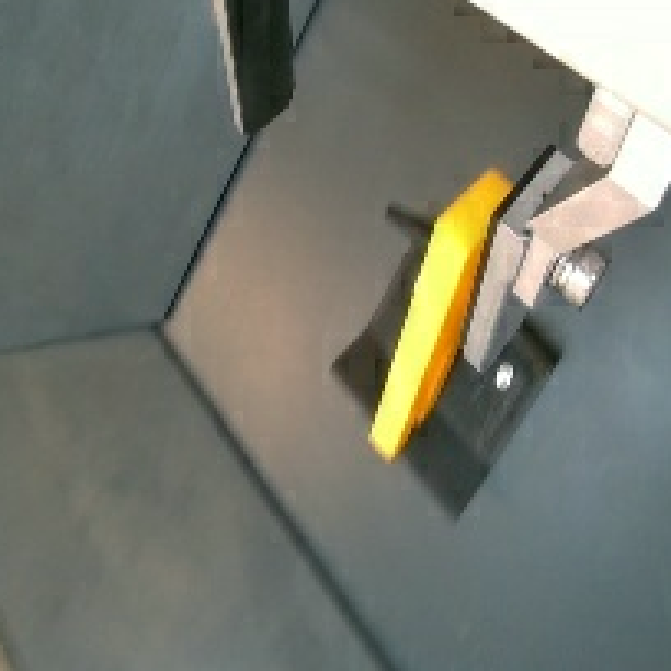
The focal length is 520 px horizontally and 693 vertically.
Is the block near <439, 320> out past 20 cm from the camera? True or false?
true
Any idea how far the spot at <152, 488> is from the spot at <386, 557>? Measure in cm.
20.4
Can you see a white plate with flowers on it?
No, there isn't one.
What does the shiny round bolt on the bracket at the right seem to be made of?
It seems to be made of metal.
Distance, the spot at <4, 537> to the block near <439, 320>? Measure in cm.
38.7
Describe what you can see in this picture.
A bright yellow angular piece is beside a gripper finger on a metal bracket, above a dark flat shape, with plain grey surfaces meeting in a corner.
What depth would a depth sensor at the camera report for the spot at <386, 557>? Measure in cm.
40.6
